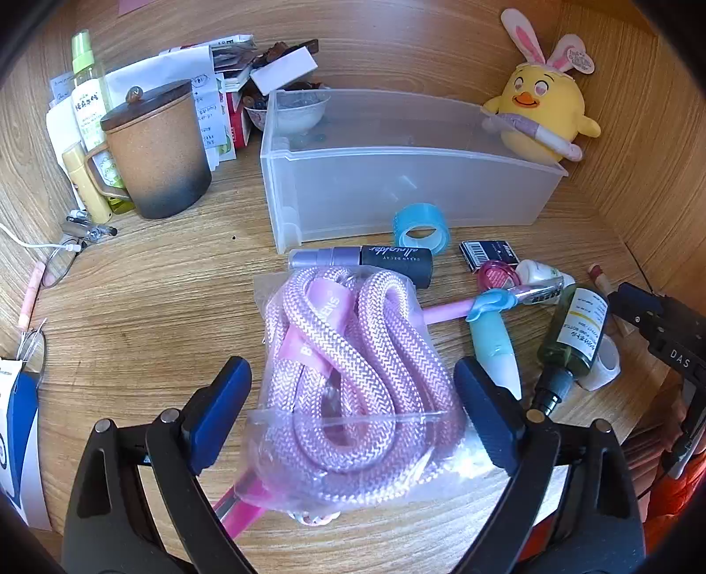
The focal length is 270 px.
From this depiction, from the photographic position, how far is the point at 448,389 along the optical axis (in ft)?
0.319

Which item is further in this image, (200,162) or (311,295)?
(200,162)

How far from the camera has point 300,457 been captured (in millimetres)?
77

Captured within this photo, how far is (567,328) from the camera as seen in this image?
0.396ft

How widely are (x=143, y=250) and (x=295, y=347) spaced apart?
0.183m

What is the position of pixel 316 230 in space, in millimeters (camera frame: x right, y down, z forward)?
(-25, -38, 184)

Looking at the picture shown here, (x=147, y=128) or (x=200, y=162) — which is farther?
(x=200, y=162)

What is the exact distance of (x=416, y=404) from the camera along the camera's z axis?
92 mm

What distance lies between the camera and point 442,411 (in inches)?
3.55

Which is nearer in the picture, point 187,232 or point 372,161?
point 372,161

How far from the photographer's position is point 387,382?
9.9cm

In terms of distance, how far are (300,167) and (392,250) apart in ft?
0.235

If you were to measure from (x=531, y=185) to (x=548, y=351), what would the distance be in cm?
14.3

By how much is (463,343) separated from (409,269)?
0.057 meters

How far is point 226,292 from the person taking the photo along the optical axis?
0.541 feet

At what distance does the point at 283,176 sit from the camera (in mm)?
138

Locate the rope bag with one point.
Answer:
(353,380)

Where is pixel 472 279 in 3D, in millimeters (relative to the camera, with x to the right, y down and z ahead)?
(87, -5, 185)
